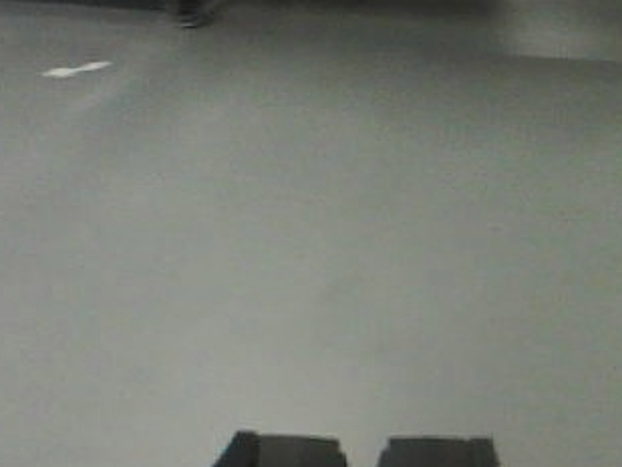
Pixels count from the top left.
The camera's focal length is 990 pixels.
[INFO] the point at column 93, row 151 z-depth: 2.167 m
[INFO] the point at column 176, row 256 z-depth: 1.878 m
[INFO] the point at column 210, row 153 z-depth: 2.164 m
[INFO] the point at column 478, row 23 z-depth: 2.760 m
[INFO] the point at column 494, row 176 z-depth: 2.093 m
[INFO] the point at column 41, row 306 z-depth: 1.638 m
